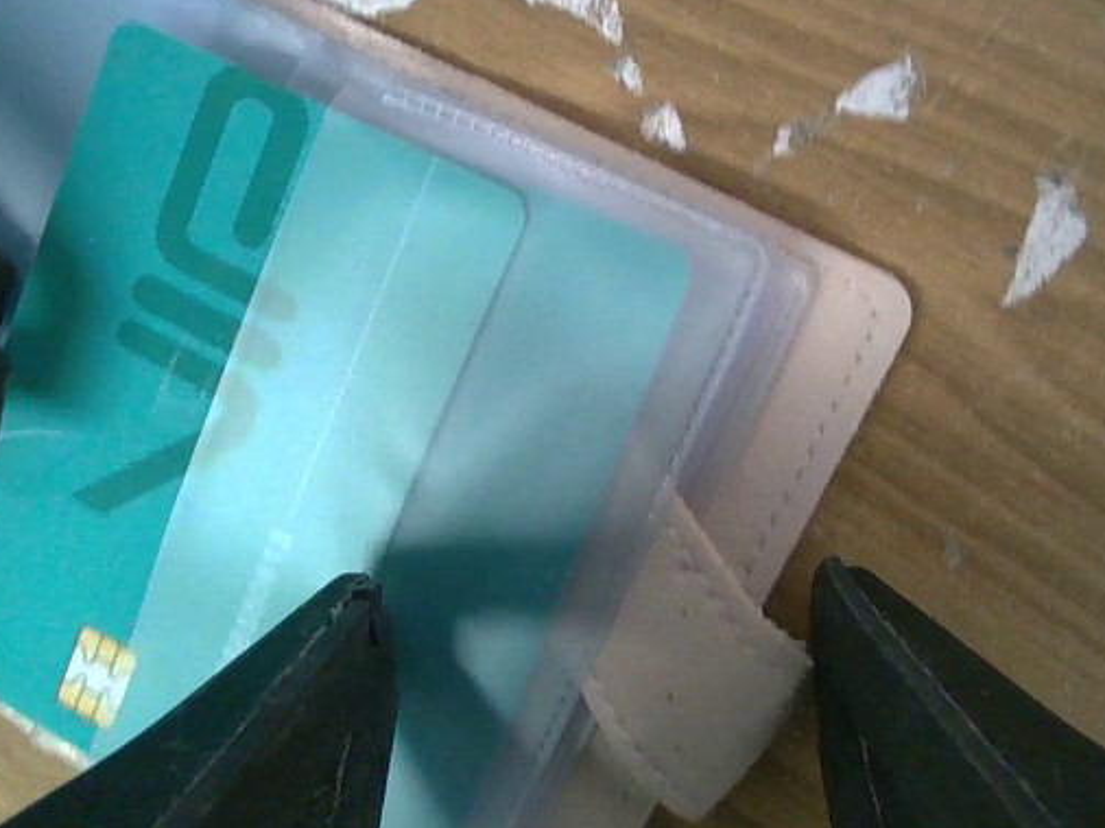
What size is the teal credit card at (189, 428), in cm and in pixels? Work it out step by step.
True span ≈ 8.4 cm
Endpoints: (56, 734), (328, 111)
Apparent span = √((328 - 56)² + (734 - 111)²) = 680 px
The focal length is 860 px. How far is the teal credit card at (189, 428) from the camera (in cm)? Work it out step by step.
Distance = focal length · true span / apparent span = 860 · 8.4 / 680 = 10.6 cm
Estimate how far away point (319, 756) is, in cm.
8.0
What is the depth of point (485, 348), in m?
0.094
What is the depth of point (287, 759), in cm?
7.0
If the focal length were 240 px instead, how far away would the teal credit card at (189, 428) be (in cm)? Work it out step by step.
Distance = focal length · true span / apparent span = 240 · 8.4 / 680 = 3.0 cm
